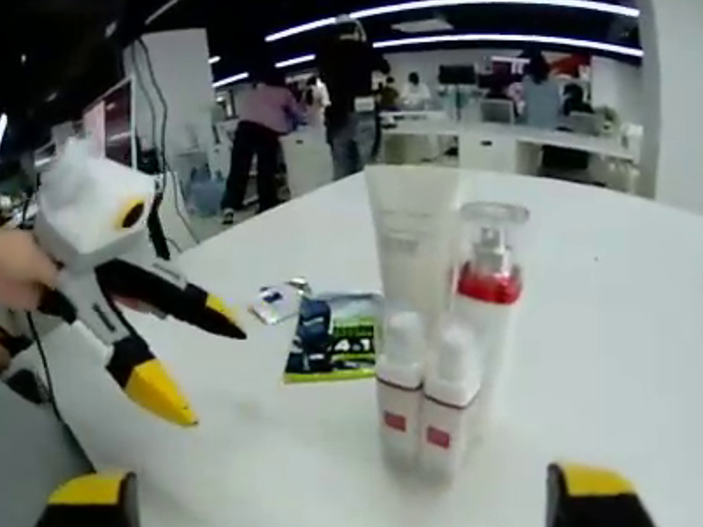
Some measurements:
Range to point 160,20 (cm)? 339.1 centimetres
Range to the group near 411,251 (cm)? 21.7 centimetres
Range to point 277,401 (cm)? 29.7 centimetres
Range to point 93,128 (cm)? 67.0 centimetres
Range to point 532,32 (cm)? 395.9 centimetres
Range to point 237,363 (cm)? 35.0 centimetres
